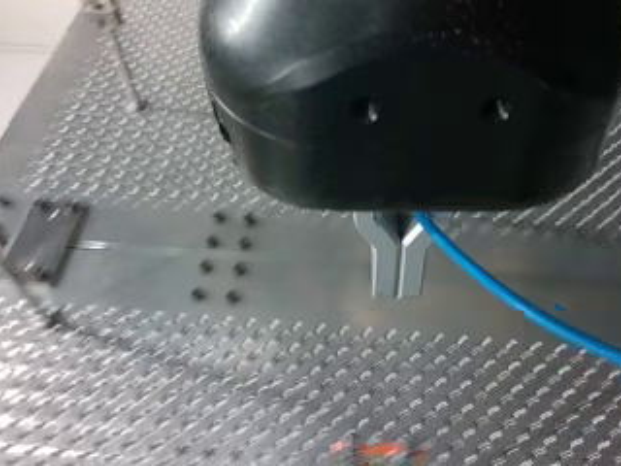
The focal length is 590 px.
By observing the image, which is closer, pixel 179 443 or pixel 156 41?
pixel 179 443

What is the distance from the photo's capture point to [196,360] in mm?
489

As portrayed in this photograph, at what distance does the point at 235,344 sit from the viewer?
19.55 inches

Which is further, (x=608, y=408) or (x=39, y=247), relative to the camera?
(x=39, y=247)

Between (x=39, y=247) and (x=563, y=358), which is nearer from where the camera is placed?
(x=563, y=358)

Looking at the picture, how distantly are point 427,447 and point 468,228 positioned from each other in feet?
0.718

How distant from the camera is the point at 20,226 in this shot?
1.903 ft

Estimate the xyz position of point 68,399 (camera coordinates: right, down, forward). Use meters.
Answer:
(-0.188, 0.130, 0.474)

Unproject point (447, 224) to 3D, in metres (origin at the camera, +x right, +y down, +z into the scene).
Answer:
(0.133, -0.009, 0.567)

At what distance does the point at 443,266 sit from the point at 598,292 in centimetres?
13.8

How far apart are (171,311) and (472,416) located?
26.5cm

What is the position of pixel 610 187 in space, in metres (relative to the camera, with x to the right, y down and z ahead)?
(0.306, -0.047, 0.586)

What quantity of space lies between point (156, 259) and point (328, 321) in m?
0.171

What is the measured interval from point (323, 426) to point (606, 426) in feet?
0.713

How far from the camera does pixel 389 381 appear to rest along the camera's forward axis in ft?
1.547

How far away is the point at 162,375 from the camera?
18.97 inches

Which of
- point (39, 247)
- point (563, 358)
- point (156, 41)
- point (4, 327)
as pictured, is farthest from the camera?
point (156, 41)

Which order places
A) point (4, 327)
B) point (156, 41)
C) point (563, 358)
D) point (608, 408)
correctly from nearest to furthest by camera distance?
1. point (608, 408)
2. point (563, 358)
3. point (4, 327)
4. point (156, 41)

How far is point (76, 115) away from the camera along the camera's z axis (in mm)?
675

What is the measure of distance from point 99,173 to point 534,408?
1.534 ft

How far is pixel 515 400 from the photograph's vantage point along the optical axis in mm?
454

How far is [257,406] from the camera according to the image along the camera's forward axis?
46.3 cm

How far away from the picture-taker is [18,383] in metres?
0.484
